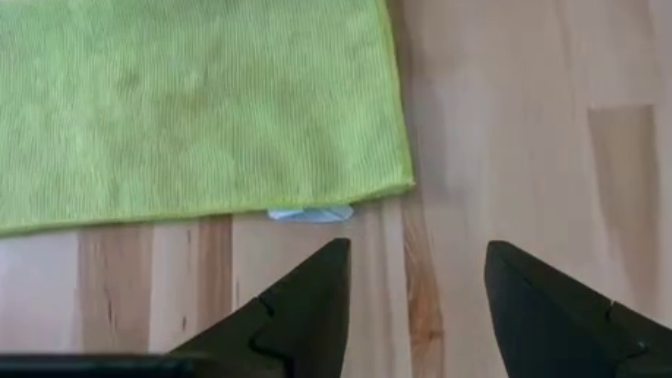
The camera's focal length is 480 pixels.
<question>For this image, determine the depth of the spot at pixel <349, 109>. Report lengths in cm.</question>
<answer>23.6 centimeters</answer>
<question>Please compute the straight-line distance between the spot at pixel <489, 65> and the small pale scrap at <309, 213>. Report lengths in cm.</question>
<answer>11.5 centimeters</answer>
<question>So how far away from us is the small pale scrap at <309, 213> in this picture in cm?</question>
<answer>23.6 centimeters</answer>
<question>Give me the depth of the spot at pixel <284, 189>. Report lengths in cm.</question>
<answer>23.8 centimeters</answer>
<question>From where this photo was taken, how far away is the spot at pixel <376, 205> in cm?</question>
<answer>22.8 centimeters</answer>
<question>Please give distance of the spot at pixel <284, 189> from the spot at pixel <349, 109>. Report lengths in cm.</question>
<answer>5.1 centimeters</answer>
